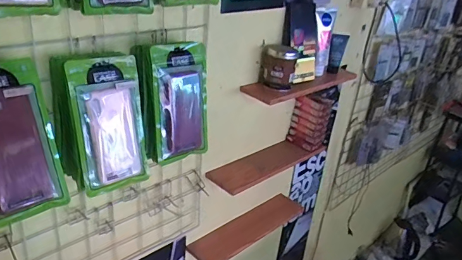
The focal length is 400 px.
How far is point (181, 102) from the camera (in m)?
0.705
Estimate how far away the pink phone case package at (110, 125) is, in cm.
63.0
